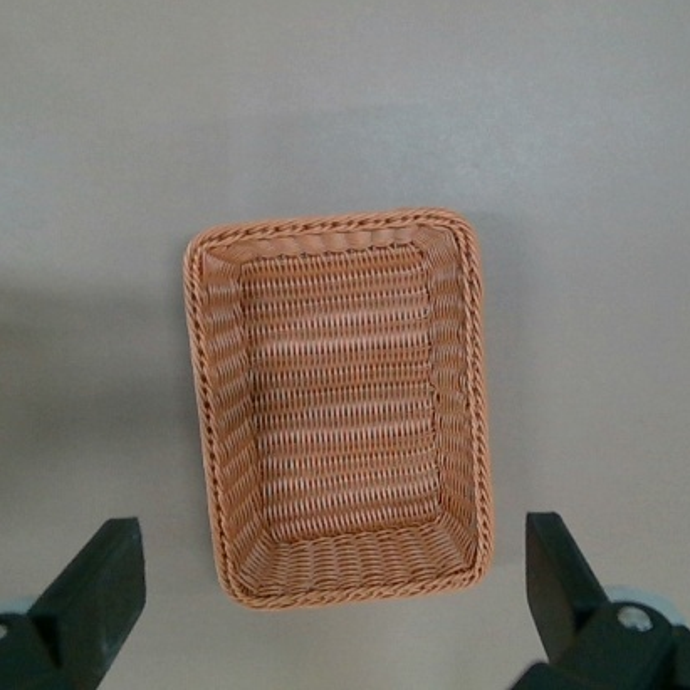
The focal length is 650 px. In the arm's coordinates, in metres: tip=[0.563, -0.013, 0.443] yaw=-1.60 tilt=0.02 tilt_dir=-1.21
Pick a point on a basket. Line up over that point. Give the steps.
Basket: at (334, 328)
Where the gripper would land: (354, 303)
Error right in the image ≈ -0.018 m
Error up in the image ≈ -0.024 m
Image right, in the arm's axes = (cos(yaw), sin(yaw)) = (cos(-1.60), sin(-1.60)) = (-0.029, -1.000)
Image up, in the arm's axes = (-sin(yaw), cos(yaw)) = (1.000, -0.029)
Move = error right × image right + error up × image up = -0.018 × (-0.029, -1.000) + (-0.024) × (1.000, -0.029) = (-0.023, 0.019) m
New position = tip + move = (0.563, -0.013) + (-0.023, 0.019) = (0.540, 0.006) m
Length of the move = √((-0.023)² + 0.019²) = 0.030 m
Lined up before the move (within 0.02 m)? 0.030 ≥ 0.02, so no
